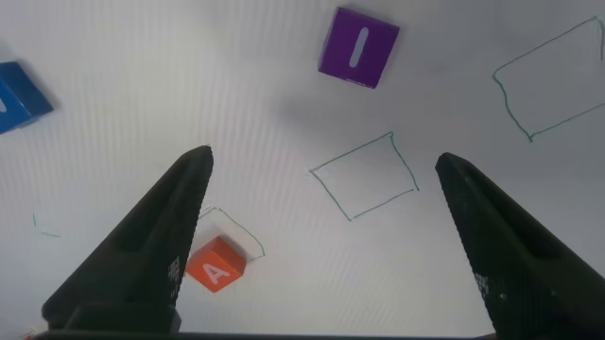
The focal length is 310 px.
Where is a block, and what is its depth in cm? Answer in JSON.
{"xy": [215, 264], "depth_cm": 20.7}
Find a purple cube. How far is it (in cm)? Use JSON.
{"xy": [362, 37], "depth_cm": 13.9}
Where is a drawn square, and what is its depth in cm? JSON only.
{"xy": [551, 80], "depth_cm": 16.0}
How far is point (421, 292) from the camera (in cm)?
23.2
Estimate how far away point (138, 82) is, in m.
0.169
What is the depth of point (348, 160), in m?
0.185
